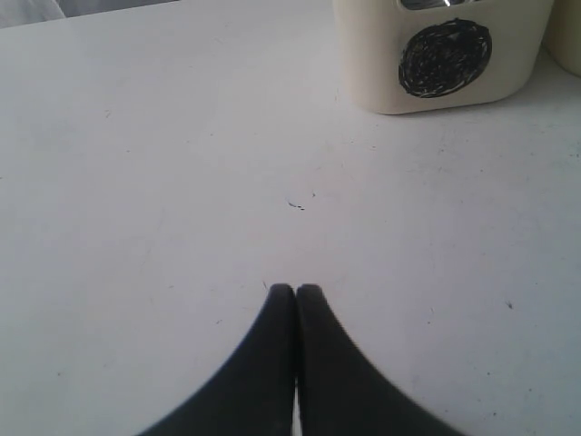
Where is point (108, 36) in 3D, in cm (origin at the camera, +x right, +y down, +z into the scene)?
(-23.9, -21.4, 59.8)

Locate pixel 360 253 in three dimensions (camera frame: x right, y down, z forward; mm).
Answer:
(45, 35, 281)

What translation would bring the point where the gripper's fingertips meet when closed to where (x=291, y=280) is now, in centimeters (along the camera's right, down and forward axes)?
(0.0, 1.9, 15.5)

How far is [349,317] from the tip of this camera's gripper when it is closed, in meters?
0.139

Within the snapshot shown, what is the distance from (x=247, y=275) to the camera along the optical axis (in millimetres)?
282

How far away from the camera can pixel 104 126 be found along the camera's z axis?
43.7cm

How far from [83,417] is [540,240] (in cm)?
27.3

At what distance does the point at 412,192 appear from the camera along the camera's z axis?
313 millimetres

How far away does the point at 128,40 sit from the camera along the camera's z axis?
0.580 metres

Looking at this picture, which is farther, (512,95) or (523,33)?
(512,95)

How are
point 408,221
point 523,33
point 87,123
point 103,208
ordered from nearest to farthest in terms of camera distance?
1. point 408,221
2. point 523,33
3. point 103,208
4. point 87,123

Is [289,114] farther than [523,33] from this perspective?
Yes

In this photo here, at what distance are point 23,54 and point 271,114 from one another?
40.6 centimetres

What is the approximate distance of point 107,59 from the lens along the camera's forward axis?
1.800ft

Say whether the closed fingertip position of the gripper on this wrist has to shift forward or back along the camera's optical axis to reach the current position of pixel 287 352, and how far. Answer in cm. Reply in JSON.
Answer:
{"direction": "back", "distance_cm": 3.5}

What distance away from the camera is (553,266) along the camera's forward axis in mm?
255

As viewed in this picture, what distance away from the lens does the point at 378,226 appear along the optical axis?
0.295 m

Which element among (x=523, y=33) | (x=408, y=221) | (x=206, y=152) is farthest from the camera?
(x=206, y=152)

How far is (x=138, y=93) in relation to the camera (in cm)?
47.6

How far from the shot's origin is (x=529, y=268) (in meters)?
0.257

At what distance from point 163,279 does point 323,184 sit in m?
0.130

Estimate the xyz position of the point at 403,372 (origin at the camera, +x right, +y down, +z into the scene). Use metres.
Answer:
(0.057, 0.087, 0.224)

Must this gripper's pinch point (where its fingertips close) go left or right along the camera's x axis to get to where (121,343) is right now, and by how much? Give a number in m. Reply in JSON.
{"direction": "left", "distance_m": 0.099}

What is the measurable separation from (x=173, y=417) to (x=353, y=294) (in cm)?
20.6

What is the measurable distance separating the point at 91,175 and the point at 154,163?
0.055m

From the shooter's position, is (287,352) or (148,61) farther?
(148,61)
